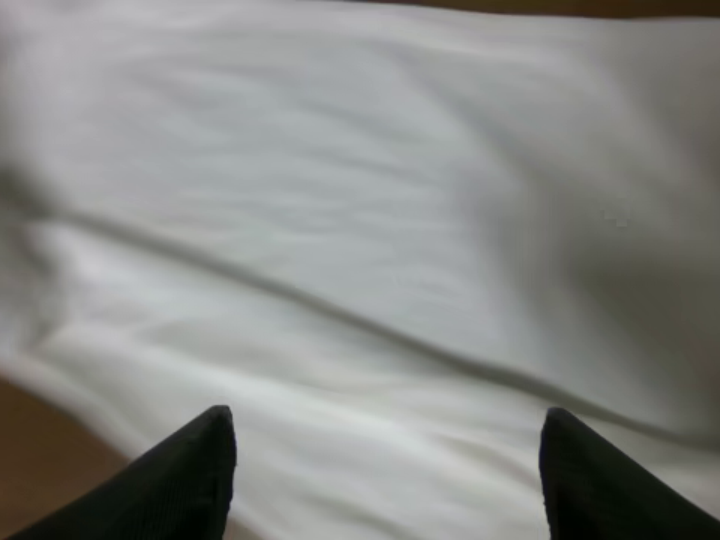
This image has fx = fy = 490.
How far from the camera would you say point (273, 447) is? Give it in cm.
Approximately 25.5cm
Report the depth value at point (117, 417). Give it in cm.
Approximately 28.2cm
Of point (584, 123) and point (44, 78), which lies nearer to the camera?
Point (584, 123)
